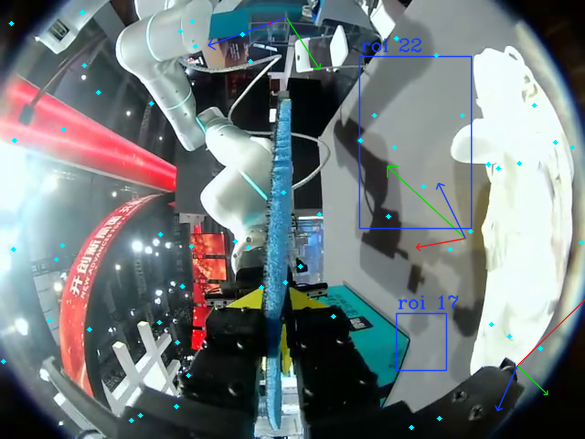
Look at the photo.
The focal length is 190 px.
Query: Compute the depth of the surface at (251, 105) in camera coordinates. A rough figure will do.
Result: About 2342 mm.
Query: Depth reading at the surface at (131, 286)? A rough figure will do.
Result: The surface at (131, 286) sits about 3619 mm away.
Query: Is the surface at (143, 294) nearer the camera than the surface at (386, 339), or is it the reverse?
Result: Closer: the surface at (386, 339)
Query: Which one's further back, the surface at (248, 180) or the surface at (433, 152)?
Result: The surface at (248, 180) is further away.
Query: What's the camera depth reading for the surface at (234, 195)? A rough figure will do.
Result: Roughly 328 mm from the viewpoint.
